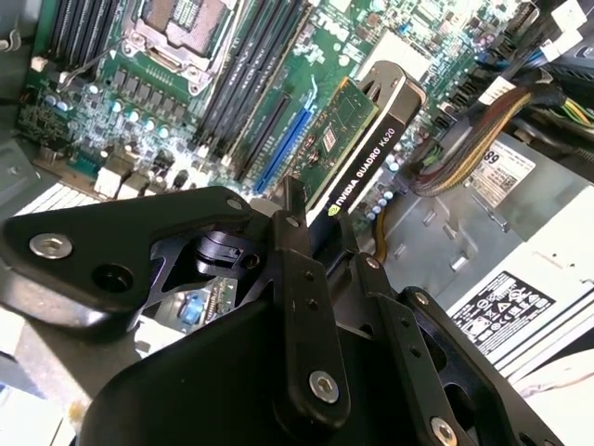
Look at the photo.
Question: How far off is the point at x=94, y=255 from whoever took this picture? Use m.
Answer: ~0.068 m

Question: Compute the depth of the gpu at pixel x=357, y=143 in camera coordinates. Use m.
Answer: ~0.122 m

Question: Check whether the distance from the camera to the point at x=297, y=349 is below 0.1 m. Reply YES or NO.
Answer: YES

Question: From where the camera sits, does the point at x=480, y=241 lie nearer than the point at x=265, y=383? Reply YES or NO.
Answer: NO

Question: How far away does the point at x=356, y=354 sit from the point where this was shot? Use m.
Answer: ~0.083 m

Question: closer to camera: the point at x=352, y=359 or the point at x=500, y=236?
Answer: the point at x=352, y=359

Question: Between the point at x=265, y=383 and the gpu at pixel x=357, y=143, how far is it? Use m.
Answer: ~0.083 m

